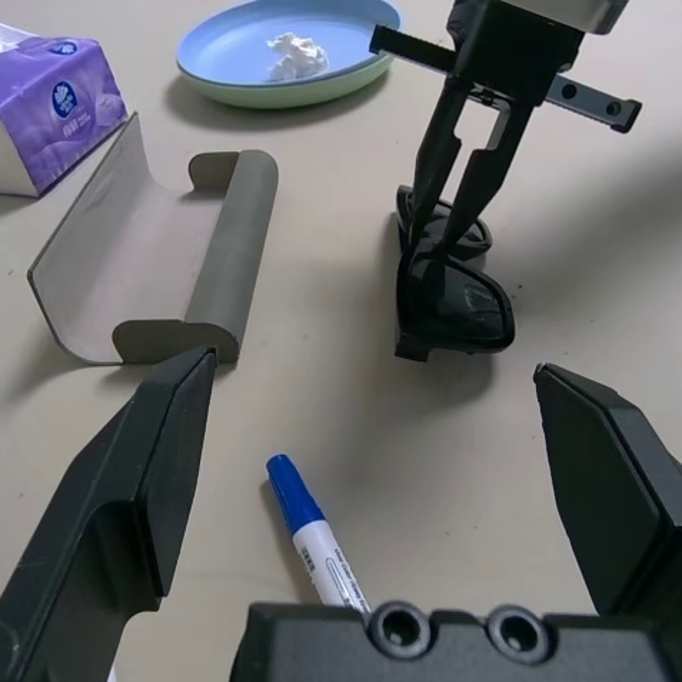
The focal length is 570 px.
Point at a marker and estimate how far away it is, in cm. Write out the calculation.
Position in the image: (330, 572)
Opposite edges: (296, 547), (329, 530)
Apparent size = √((329 - 296)² + (547 - 530)²) = 37 px
True size ≈ 1.3 cm
Depth = focal length · true size / apparent size = 570 · 1.3 / 37 = 20.0 cm
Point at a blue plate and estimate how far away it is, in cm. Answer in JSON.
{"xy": [226, 57], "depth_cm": 51.0}
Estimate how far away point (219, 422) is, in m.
0.25
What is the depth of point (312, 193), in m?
0.37
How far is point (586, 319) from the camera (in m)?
0.28
